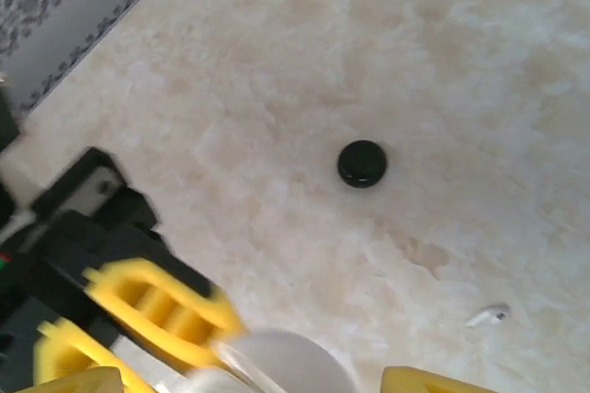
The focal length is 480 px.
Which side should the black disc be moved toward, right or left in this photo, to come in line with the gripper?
left
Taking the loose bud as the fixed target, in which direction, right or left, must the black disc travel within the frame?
right
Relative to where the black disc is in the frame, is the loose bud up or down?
down
